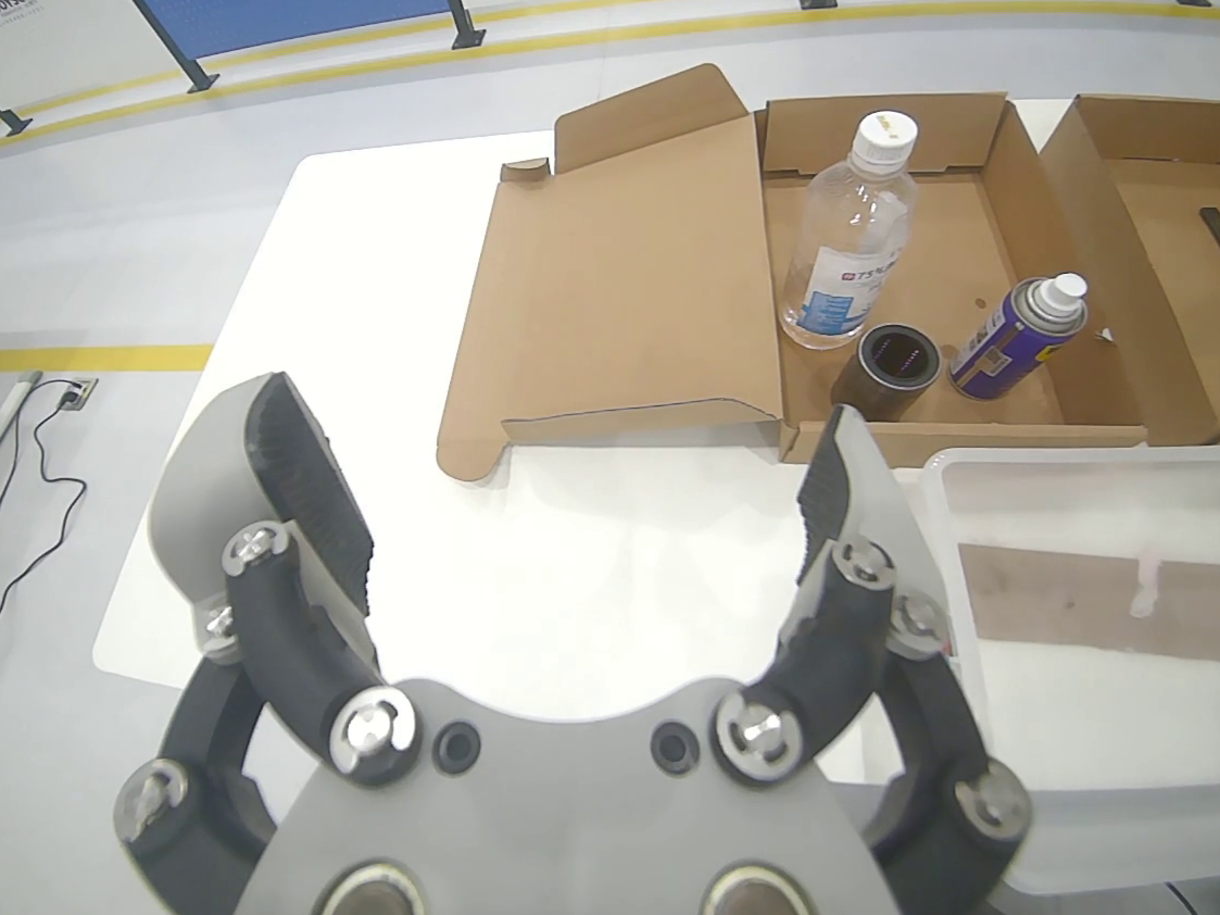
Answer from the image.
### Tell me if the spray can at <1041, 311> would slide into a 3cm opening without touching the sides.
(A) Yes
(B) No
B

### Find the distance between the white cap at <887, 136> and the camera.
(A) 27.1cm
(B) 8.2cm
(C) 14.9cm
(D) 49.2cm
A

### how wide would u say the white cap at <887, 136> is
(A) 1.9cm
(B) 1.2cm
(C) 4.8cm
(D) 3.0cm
D

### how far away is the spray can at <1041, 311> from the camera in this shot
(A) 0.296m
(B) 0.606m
A

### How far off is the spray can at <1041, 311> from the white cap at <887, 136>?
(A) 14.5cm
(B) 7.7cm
A

